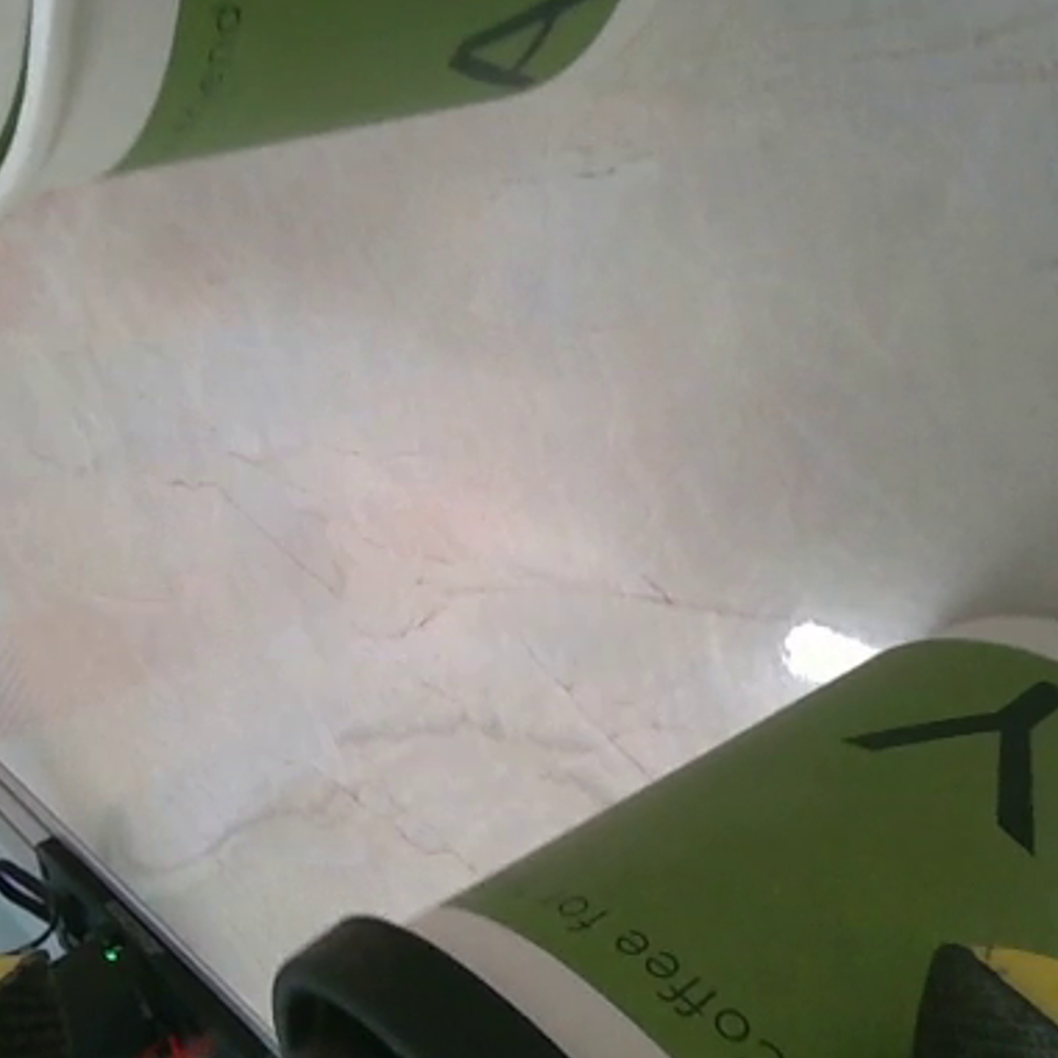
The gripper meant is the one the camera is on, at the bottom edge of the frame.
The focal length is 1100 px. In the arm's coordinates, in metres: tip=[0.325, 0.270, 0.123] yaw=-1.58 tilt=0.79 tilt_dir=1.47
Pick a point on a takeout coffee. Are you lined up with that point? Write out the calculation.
Takeout coffee: pixel (847, 900)
Spot straight below the gripper: (488, 1009)
Gap right in the picture ≈ 0.015 m
Gap up in the picture ≈ 0.000 m
Picture right, in the arm's axes = (cos(yaw), sin(yaw)) = (cos(-1.58), sin(-1.58)) = (-0.009, -1.000)
Picture up, in the arm's axes = (-sin(yaw), cos(yaw)) = (1.000, -0.009)
Move = gap right × picture right + gap up × picture up = 0.015 × (-0.009, -1.000) + 0.000 × (1.000, -0.009) = (0.000, -0.015) m
Target = tip + move = (0.325, 0.270) + (0.000, -0.015) = (0.325, 0.255) m
Length of the move = √(0.000² + (-0.015)²) = 0.015 m
Lined up (within 0.02 m)? 0.015 < 0.02, so yes
